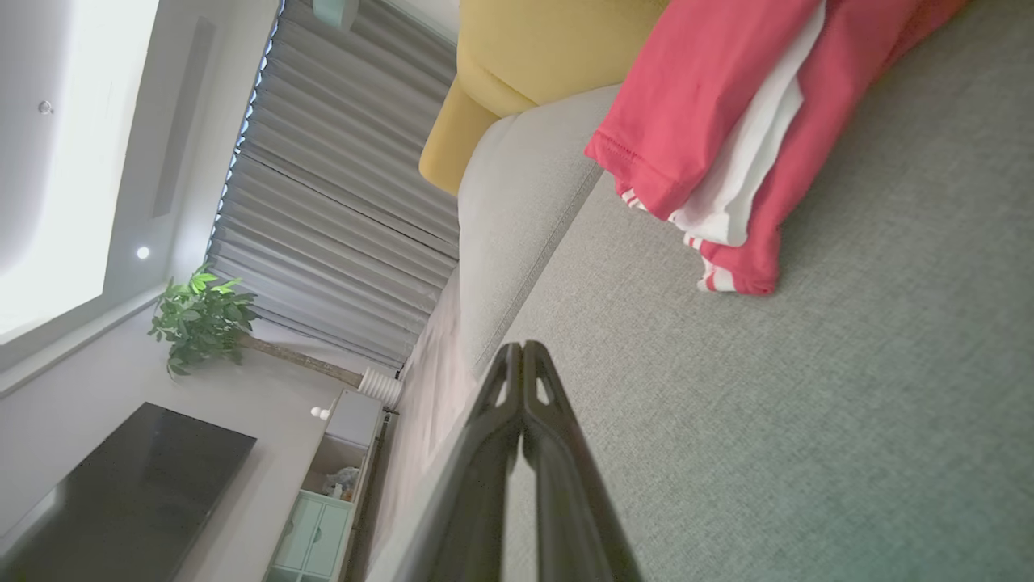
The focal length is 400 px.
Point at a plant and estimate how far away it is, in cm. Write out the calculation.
Pixel: (202, 320)
Opposite edges: (185, 282), (223, 358)
Size in pixels = sqrt((223 - 185)^2 + (358 - 282)^2) = 85 px
Physical size ≈ 62.8 cm
Distance from the camera = focal length * physical size / size in pixels = 400 * 62.8 / 85 = 295.5 cm
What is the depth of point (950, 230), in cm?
11.7
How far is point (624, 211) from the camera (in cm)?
30.0
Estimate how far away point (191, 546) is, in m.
1.882
